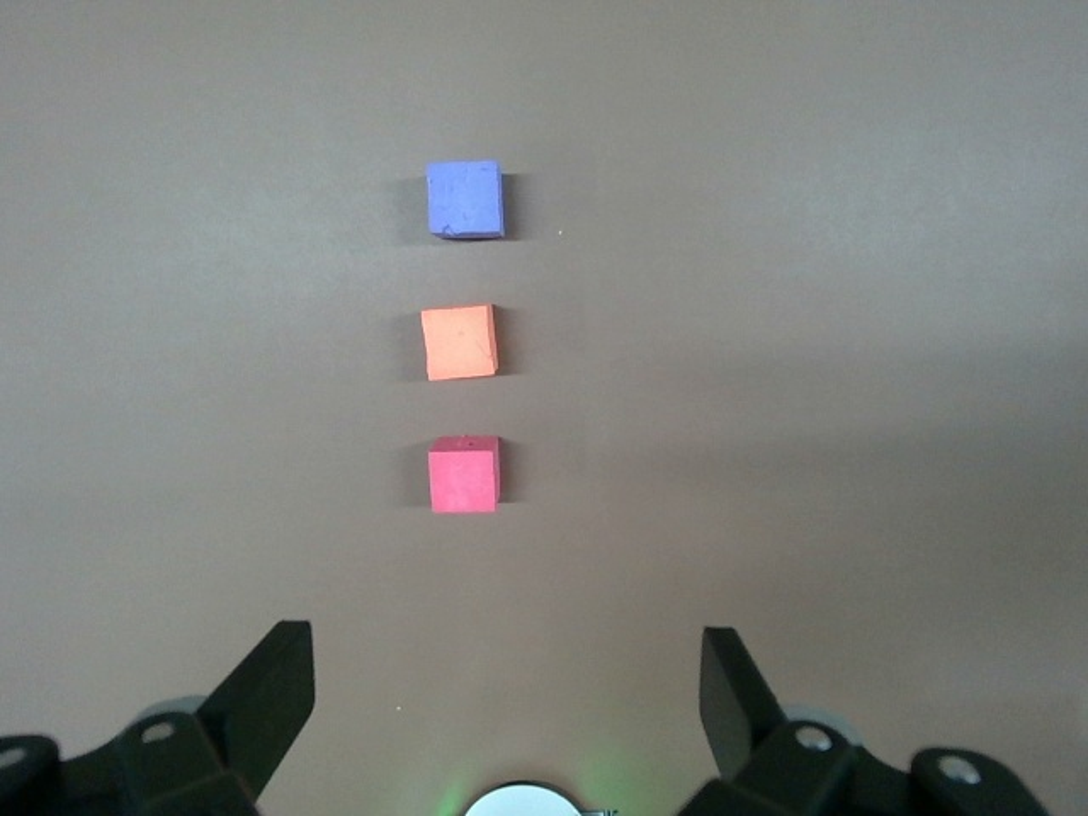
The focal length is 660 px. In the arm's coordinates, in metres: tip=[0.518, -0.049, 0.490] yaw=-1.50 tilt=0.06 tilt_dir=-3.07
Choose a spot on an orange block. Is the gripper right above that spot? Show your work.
Orange block: at (458, 342)
Going straight down, the gripper lands at: (539, 405)
Gap right in the image ≈ -0.069 m
Gap up in the image ≈ 0.066 m
Image right, in the arm's axes = (cos(yaw), sin(yaw)) = (cos(-1.50), sin(-1.50)) = (0.071, -0.997)
Image up, in the arm's axes = (-sin(yaw), cos(yaw)) = (0.997, 0.071)
Move = gap right × image right + gap up × image up = -0.069 × (0.071, -0.997) + 0.066 × (0.997, 0.071) = (0.061, 0.073) m
Target = tip + move = (0.518, -0.049) + (0.061, 0.073) = (0.579, 0.024) m
Length of the move = √(0.061² + 0.073²) = 0.095 m
Lined up (within 0.02 m)? 0.095 ≥ 0.02, so no
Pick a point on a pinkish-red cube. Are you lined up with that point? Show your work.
Pinkish-red cube: at (463, 476)
Going straight down, the gripper lands at: (539, 405)
Gap right in the image ≈ -0.071 m
Gap up in the image ≈ -0.058 m
Image right, in the arm's axes = (cos(yaw), sin(yaw)) = (cos(-1.50), sin(-1.50)) = (0.071, -0.997)
Image up, in the arm's axes = (-sin(yaw), cos(yaw)) = (0.997, 0.071)
Move = gap right × image right + gap up × image up = -0.071 × (0.071, -0.997) + (-0.058) × (0.997, 0.071) = (-0.063, 0.067) m
Target = tip + move = (0.518, -0.049) + (-0.063, 0.067) = (0.455, 0.018) m
Length of the move = √((-0.063)² + 0.067²) = 0.092 m
Lined up (within 0.02 m)? 0.092 ≥ 0.02, so no
